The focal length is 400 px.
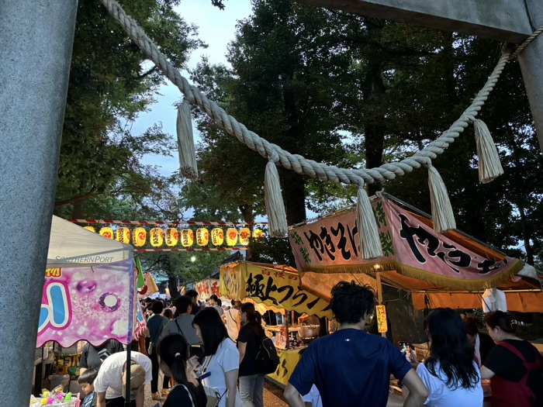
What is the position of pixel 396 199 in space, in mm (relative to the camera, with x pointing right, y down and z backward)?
(1455, -45, -4641)

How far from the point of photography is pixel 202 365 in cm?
317

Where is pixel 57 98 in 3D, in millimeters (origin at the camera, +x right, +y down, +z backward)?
(-1029, -506, -1904)

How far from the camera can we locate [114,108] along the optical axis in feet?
51.2

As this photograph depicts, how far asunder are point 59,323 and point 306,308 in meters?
5.19

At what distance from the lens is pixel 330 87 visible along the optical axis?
952cm

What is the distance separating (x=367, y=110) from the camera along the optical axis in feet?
28.5

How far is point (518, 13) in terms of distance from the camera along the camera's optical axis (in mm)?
3348

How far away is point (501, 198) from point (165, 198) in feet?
45.6

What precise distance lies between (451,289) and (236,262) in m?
4.33

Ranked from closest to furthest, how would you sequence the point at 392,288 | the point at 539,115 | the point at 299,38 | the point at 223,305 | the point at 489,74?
the point at 539,115
the point at 489,74
the point at 392,288
the point at 299,38
the point at 223,305

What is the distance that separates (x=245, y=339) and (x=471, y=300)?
3890 mm

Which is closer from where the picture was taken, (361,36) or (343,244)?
(343,244)

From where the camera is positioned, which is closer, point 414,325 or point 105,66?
point 105,66

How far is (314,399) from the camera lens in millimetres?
2828

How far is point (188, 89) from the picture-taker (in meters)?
2.45

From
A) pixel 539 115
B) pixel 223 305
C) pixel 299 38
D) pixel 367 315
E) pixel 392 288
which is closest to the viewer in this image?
pixel 367 315

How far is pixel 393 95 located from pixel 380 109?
49cm

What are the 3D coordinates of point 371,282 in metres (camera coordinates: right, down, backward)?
(1.85, 1.46, -7.31)

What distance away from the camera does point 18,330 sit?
5.30 ft

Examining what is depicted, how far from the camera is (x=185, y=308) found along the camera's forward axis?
6.13m

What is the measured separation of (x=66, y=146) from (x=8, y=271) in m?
4.93

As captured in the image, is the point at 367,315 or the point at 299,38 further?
the point at 299,38
